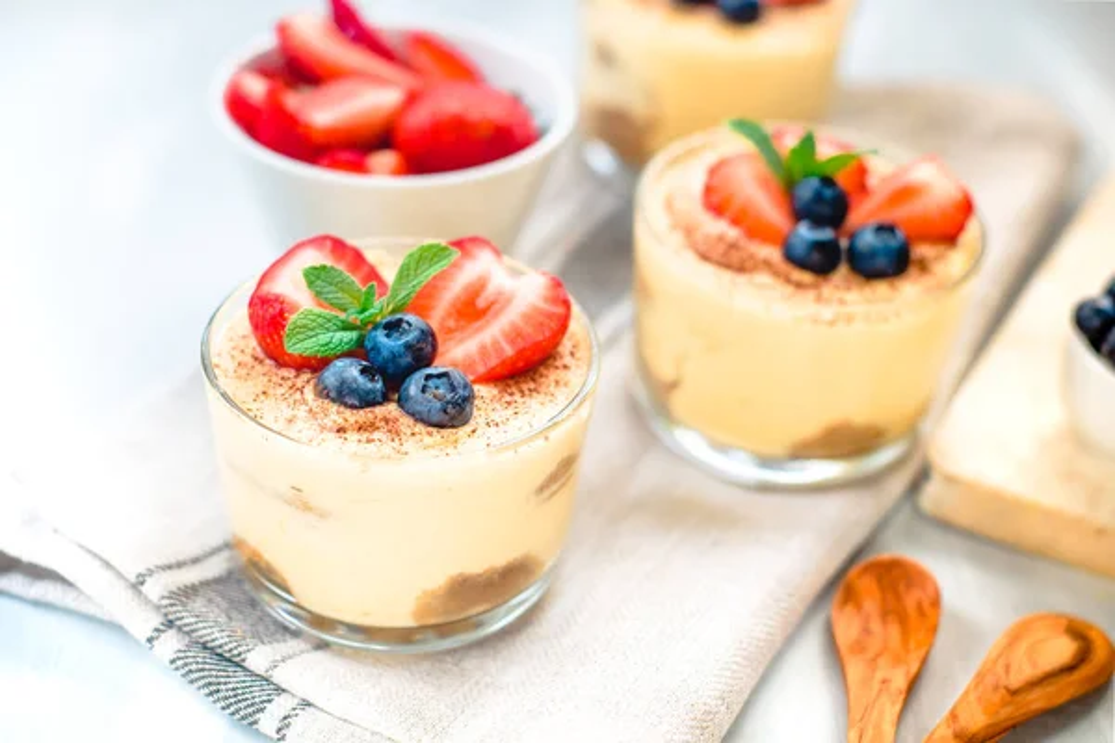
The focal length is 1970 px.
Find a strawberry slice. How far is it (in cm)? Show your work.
Location: (493, 312)
Opposite edges: (420, 290), (564, 337)
Apparent span = √((564 - 420)² + (337 - 290)²) = 151 px
True span ≈ 3.3 cm
Distance from the camera = focal length · true span / apparent span = 1970 · 3.3 / 151 = 43.1 cm
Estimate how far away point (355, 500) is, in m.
0.404
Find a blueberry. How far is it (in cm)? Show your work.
Location: (437, 398)
Opposite edges: (400, 389), (471, 405)
Apparent span = √((471 - 400)² + (405 - 389)²) = 73 px
True span ≈ 1.5 cm
Distance from the camera = focal length · true span / apparent span = 1970 · 1.5 / 73 = 40.5 cm
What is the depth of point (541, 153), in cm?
52.3
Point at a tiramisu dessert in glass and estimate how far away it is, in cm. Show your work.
Location: (400, 437)
Opposite edges: (396, 240), (404, 649)
Apparent span = √((404 - 396)² + (649 - 240)²) = 409 px
True span ≈ 8.7 cm
Distance from the camera = focal length · true span / apparent span = 1970 · 8.7 / 409 = 41.9 cm
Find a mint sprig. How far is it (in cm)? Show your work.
Location: (357, 303)
Opposite edges: (283, 344), (454, 249)
Apparent span = √((454 - 283)² + (344 - 249)²) = 196 px
True span ≈ 4.2 cm
Distance from the camera = focal length · true span / apparent span = 1970 · 4.2 / 196 = 42.2 cm
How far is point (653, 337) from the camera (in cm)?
50.2
